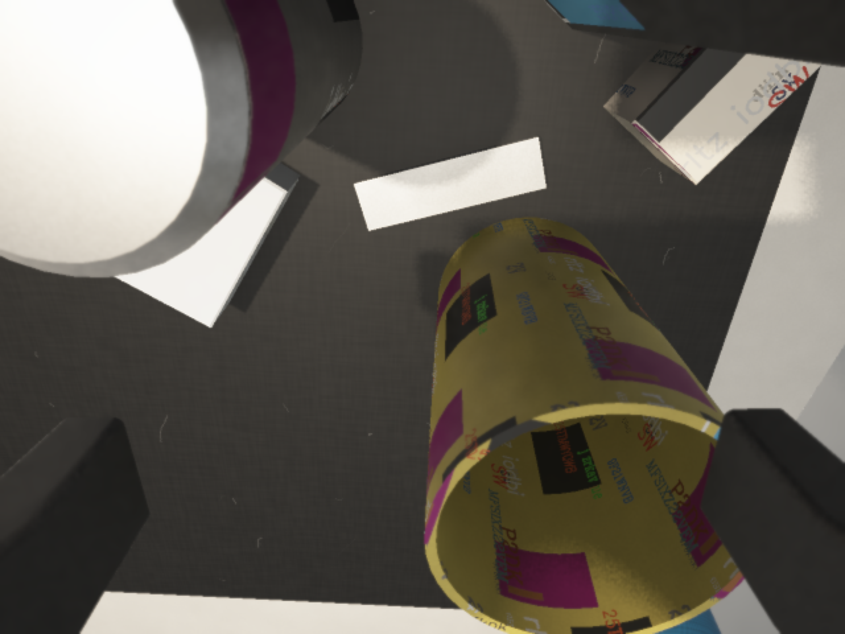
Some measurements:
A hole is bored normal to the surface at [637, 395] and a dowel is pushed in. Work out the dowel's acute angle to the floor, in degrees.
1 deg
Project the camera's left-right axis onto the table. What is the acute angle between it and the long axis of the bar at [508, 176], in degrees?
14 deg
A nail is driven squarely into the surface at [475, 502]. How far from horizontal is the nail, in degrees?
2 deg
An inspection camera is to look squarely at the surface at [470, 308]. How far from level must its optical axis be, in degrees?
2 deg
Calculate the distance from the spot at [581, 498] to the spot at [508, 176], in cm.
11.1 centimetres
